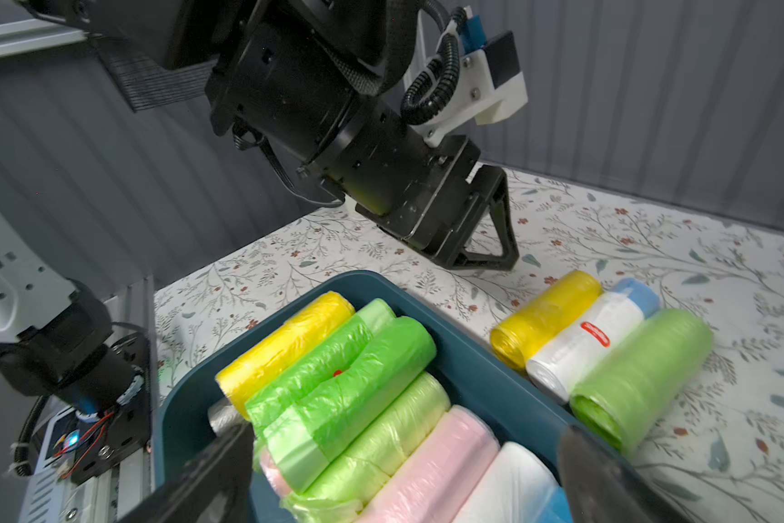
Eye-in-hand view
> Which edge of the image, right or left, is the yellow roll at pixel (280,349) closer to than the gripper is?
Left
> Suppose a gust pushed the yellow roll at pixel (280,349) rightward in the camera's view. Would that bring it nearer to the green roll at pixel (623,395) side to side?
Yes
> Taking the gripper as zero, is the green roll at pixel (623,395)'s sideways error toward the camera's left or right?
Right
